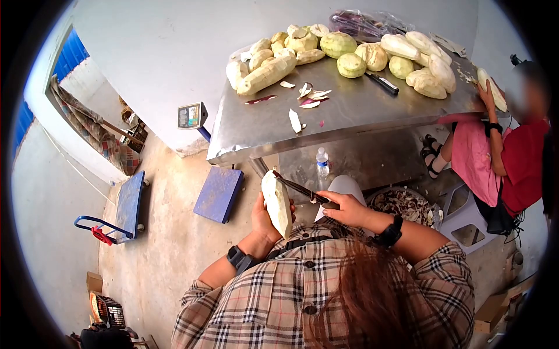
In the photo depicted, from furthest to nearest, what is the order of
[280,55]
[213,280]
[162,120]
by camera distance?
[162,120], [280,55], [213,280]

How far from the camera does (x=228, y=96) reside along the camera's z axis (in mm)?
566

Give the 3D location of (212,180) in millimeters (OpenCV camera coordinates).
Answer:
(-539, 52, 1293)

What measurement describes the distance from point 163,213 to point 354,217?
1683mm

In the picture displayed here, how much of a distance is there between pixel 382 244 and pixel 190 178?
1592 mm

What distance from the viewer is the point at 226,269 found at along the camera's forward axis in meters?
0.324

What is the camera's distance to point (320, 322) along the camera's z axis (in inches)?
5.56

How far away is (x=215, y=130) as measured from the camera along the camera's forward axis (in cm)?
48.7

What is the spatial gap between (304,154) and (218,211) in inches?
27.13

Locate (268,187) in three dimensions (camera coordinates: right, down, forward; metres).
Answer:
(-0.033, 0.032, 0.405)

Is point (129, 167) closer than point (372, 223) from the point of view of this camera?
No

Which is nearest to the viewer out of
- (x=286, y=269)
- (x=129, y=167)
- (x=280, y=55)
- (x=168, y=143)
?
(x=286, y=269)

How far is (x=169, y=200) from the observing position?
4.802 ft

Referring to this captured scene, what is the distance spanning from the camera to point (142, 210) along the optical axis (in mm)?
1516

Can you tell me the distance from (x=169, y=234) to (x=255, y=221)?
53.20 inches

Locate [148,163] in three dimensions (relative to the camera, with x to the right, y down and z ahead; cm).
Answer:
(-176.4, -14.3, 184.5)

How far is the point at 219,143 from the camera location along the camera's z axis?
0.443 meters

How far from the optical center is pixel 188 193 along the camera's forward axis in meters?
1.410

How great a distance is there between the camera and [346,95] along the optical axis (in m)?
0.439

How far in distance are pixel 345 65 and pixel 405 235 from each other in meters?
0.477

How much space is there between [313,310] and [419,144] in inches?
51.84

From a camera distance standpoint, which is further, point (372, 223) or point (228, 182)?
point (228, 182)

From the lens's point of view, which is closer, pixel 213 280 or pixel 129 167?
pixel 213 280
